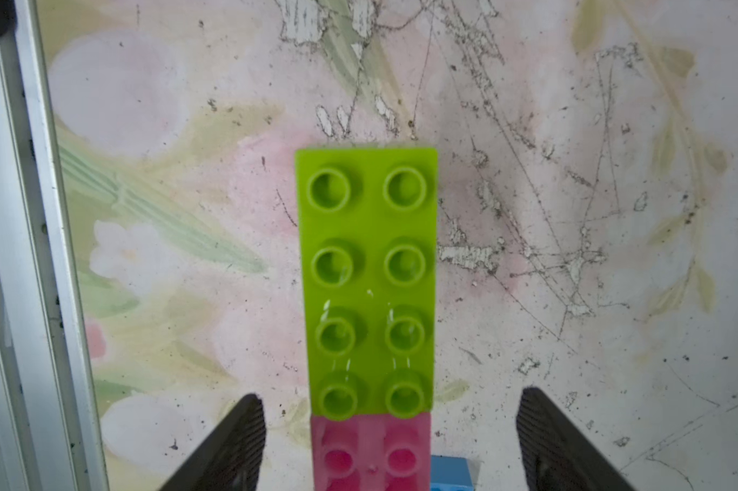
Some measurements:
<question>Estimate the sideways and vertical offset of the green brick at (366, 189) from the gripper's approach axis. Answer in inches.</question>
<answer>Left by 0.2 inches / up by 2.2 inches.</answer>
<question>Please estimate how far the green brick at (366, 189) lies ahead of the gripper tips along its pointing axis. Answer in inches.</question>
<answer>0.4 inches.</answer>
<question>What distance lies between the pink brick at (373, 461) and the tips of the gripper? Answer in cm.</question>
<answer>1.3 centimeters.</answer>
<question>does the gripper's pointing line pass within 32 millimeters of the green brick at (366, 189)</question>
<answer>No.</answer>
